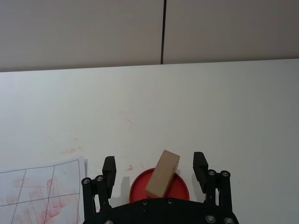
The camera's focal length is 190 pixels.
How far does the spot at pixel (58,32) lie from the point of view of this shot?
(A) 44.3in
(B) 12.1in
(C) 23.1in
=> (B)
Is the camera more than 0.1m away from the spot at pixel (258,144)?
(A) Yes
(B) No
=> (A)
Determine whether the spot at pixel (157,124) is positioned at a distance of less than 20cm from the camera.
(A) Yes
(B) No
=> (B)
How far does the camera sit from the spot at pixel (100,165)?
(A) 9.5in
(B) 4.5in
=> (A)
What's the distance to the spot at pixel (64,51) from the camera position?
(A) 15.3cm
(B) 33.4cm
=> (B)
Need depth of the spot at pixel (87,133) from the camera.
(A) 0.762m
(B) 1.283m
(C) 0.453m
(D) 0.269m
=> (D)
